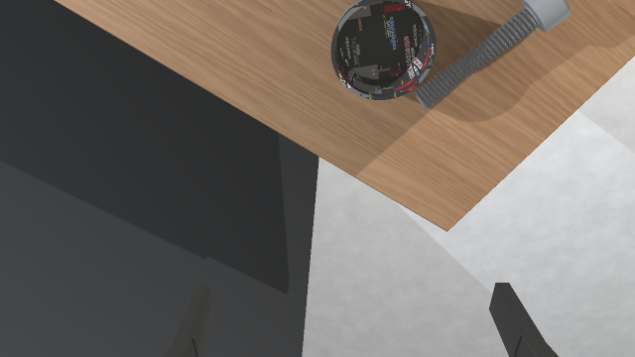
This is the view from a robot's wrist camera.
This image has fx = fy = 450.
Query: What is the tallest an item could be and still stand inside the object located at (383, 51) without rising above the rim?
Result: 0.031 meters
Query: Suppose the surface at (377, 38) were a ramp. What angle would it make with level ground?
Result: 0 deg
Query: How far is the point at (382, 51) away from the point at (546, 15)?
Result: 0.119 meters
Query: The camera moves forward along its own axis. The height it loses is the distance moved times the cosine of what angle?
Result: 32 deg
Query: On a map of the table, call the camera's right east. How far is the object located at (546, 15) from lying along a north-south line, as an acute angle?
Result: 44 deg
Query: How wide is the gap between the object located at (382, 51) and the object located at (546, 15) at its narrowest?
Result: 0.012 meters
